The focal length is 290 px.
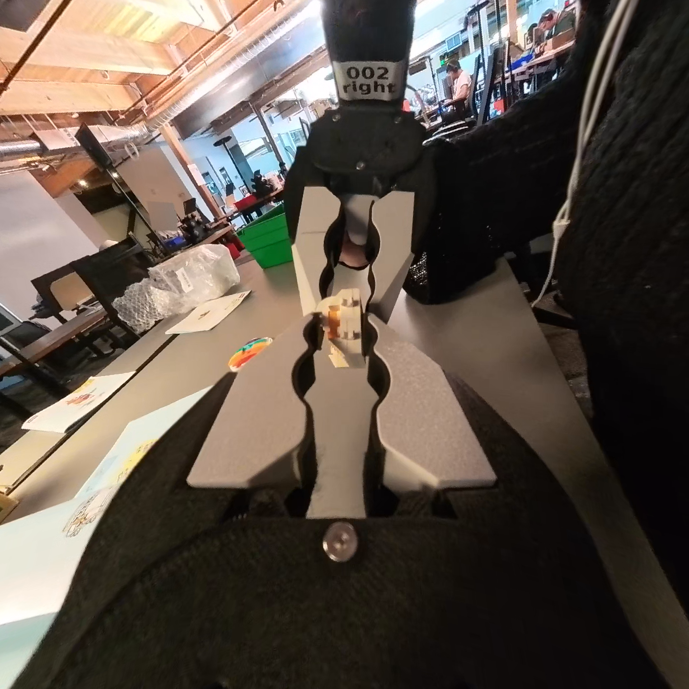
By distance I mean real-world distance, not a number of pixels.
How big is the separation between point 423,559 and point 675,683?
0.118 meters

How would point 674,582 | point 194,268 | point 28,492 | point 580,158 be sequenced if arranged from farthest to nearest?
point 194,268, point 28,492, point 580,158, point 674,582

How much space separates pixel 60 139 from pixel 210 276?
680.0 centimetres

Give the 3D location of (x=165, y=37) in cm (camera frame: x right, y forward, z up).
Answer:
(-289.3, 467.4, 496.4)

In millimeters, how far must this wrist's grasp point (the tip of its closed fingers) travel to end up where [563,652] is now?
130

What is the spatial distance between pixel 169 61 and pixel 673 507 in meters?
7.550

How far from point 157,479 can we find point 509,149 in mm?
330

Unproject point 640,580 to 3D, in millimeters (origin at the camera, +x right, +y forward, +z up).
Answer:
(109, 106, -87)

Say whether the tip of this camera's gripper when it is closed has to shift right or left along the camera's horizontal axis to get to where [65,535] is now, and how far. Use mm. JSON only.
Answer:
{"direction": "left", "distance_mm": 167}

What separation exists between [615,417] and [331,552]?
0.168 metres

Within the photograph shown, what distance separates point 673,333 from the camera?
9.6 centimetres

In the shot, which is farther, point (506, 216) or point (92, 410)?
point (92, 410)

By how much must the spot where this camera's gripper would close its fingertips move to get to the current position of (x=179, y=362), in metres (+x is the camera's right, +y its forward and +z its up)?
(-0.263, 0.309, -0.043)

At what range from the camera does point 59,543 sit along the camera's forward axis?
17.0 cm

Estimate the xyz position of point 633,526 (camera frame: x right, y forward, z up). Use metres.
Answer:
(0.118, 0.118, -0.074)

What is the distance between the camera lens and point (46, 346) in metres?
1.782

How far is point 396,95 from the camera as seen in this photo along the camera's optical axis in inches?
7.03

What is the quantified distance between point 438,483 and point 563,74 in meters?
0.333

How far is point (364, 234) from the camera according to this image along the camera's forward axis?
21.2 cm

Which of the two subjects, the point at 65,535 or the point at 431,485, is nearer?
the point at 431,485

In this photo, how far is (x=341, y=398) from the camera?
24.7cm

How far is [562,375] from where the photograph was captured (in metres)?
0.182

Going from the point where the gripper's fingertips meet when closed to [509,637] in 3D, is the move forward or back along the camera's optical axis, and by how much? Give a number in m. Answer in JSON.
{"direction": "back", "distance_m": 0.112}

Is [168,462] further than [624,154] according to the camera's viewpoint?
No

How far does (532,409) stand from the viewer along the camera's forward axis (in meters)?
0.173

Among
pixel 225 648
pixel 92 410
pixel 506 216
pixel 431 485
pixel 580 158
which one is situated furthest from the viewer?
pixel 92 410

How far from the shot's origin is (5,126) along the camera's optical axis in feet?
13.858
